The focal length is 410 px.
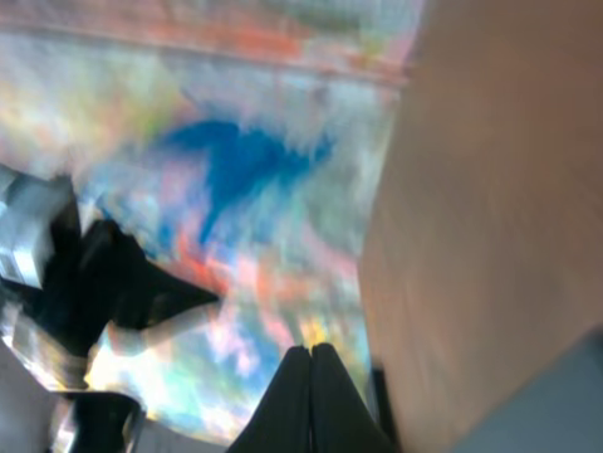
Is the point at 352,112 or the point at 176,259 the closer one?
the point at 352,112

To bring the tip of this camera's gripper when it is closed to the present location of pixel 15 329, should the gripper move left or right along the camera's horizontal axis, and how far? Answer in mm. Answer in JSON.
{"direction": "left", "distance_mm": 169}

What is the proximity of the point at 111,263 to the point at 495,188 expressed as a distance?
0.35 metres

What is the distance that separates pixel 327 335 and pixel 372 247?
747 millimetres

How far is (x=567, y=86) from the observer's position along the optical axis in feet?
1.00

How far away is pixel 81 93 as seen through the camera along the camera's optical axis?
1113 mm

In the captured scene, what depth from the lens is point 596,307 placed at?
0.829ft

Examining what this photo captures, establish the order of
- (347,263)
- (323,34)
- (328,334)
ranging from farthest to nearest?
1. (328,334)
2. (347,263)
3. (323,34)

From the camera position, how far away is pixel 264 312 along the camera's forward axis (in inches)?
59.50

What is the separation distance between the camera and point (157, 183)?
49.03 inches

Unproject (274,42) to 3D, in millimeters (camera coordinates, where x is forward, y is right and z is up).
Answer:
(1015, -67, 460)

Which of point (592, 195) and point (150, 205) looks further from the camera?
point (150, 205)

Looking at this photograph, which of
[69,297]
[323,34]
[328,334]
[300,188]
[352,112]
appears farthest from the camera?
[328,334]

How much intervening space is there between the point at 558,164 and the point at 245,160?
0.97m

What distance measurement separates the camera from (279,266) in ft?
4.58

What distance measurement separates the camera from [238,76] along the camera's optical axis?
1.07 m

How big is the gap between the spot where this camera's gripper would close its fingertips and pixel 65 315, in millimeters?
199

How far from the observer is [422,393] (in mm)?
523

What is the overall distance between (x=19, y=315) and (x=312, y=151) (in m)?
0.99

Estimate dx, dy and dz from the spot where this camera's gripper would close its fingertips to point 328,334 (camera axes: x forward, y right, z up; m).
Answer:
(1.469, 0.103, -0.377)

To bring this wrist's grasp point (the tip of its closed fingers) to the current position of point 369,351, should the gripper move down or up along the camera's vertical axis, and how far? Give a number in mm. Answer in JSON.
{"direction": "down", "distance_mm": 218}

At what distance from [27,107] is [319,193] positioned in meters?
0.86

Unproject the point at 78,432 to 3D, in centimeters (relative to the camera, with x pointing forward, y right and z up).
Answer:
(44.6, -24.4, -22.5)

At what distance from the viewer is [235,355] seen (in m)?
1.64

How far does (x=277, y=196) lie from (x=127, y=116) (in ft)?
1.58

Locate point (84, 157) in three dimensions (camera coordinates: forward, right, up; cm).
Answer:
(120.8, -64.3, 20.3)

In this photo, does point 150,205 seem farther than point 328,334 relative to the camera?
No
